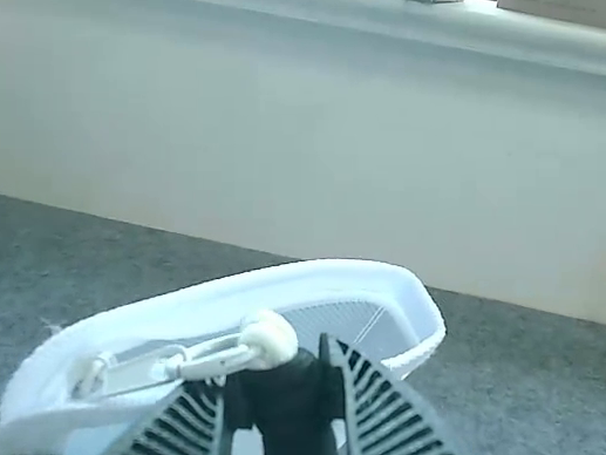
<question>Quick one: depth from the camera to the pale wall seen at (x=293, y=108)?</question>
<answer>roughly 53.7 cm</answer>
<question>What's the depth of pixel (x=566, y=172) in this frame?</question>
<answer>roughly 53.4 cm</answer>
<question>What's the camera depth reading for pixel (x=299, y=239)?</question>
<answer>roughly 59.7 cm</answer>
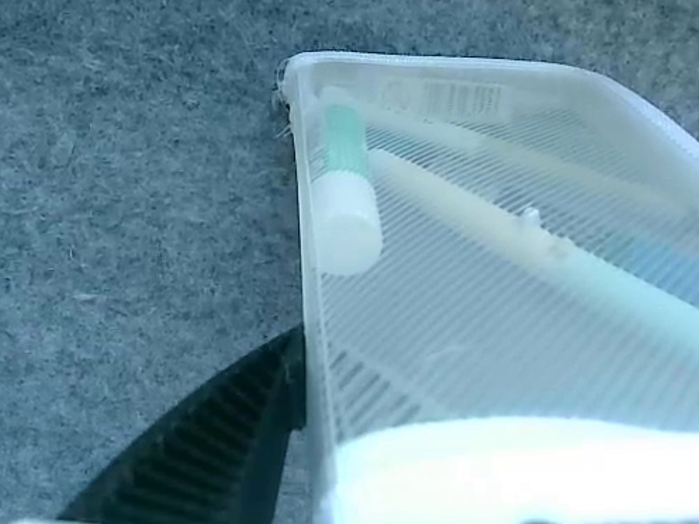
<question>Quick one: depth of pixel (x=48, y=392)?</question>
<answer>roughly 28.3 cm</answer>
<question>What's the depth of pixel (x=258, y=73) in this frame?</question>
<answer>roughly 27.1 cm</answer>
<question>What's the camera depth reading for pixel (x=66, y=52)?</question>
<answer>roughly 26.2 cm</answer>
